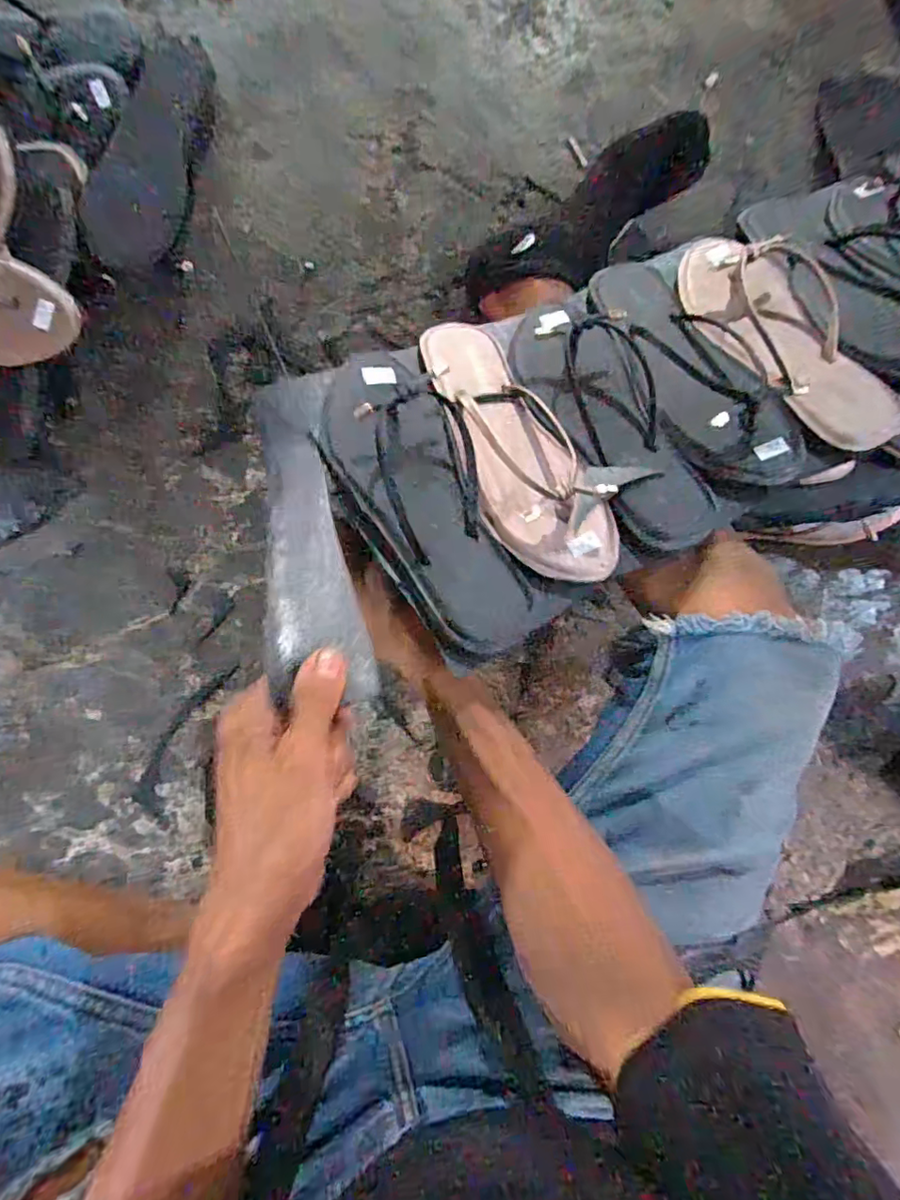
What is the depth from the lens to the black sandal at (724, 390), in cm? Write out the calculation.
Edges: (605, 271), (792, 482)
True size across the line of sight ~ 23.7 cm
Size in the image = sqrt((792 - 605)**2 + (482 - 271)**2) = 282 px
Focal length ~ 560 px
Distance from the camera = focal length * true size / size in the image = 560 * 23.7 / 282 = 47.1 cm
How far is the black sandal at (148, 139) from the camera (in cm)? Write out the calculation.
Edges: (195, 37), (110, 273)
True size across the line of sight ~ 24.0 cm
Size in the image = sqrt((195 - 110)**2 + (273 - 37)**2) = 251 px
Distance from the camera = focal length * true size / size in the image = 560 * 24.0 / 251 = 53.5 cm
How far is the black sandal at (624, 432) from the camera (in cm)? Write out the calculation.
Edges: (537, 311), (692, 550)
True size across the line of sight ~ 22.7 cm
Size in the image = sqrt((692 - 537)**2 + (550 - 311)**2) = 285 px
Distance from the camera = focal length * true size / size in the image = 560 * 22.7 / 285 = 44.6 cm
